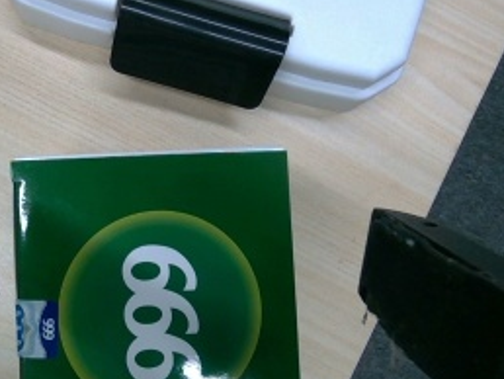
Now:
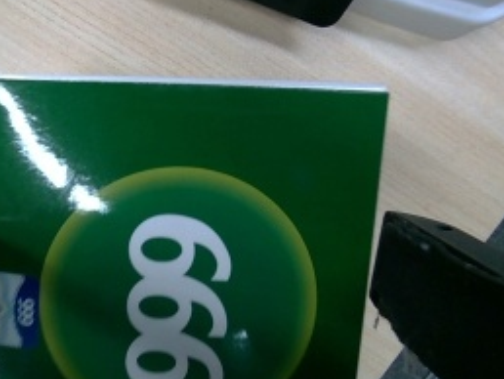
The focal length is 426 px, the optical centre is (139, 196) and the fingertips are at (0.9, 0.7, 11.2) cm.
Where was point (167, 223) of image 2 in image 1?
[148, 251]
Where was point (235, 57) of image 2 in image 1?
[188, 135]
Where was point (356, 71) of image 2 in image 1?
[282, 138]
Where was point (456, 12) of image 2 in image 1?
[342, 93]
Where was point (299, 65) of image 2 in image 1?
[238, 137]
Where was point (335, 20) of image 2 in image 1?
[258, 103]
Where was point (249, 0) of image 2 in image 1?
[194, 93]
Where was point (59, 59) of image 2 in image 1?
[50, 146]
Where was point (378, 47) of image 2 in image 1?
[295, 120]
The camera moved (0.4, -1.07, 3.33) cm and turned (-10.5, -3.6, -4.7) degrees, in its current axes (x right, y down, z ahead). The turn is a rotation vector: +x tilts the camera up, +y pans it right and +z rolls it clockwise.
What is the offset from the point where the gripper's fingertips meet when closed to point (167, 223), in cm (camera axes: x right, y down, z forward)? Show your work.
In image 1: (148, 251)
Lens distortion: small
Without the rotation = (148, 251) rotated by (10.5, 3.6, 4.7) degrees = (173, 174)
Disparity in y = 174 - 223 = -49 px
Pixels from centre = 174 - 196 = -22 px
Depth = (focal length * move down - pixels from centre * move ahead) / disparity = (426 * (-1.07) - (-22) * 3.33) / (-49) = (-455.82 - (-73.26)) / (-49) = -382.56 / (-49) = 7.8 cm
Right of the camera = (x - centre x) * depth / focal length = (167 - 139) * 7.8 / 426 = 0.5 cm
Down from the camera = (y - centre y) * depth / focal length = (223 - 196) * 7.8 / 426 = 0.5 cm
Offset = (right, down, depth) - fingertips = (0.5, 0.5, 7.8) - (0.9, 0.7, 11.2) = (-0.4, -0.2, -3.4) cm
Is that point where the fingertips would close? maybe
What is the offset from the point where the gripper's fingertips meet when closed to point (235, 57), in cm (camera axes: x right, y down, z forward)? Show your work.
In image 1: (188, 135)
Lens distortion: small
Without the rotation = (188, 135) rotated by (10.5, 3.6, 4.7) degrees = (227, 57)
Disparity in x = 227 - 235 = -8 px, too small to triangulate
Depth by eye: about 15.0 cm
Right of the camera = (x - centre x) * depth / focal length = (235 - 139) * 15.0 / 426 = 3.4 cm
Down from the camera = (y - centre y) * depth / focal length = (57 - 196) * 15.0 / 426 = -4.9 cm
Offset = (right, down, depth) - fingertips = (3.4, -4.9, 15.0) - (0.9, 0.7, 11.2) = (2.5, -5.6, 3.8) cm
Is that point where the fingertips would close? no
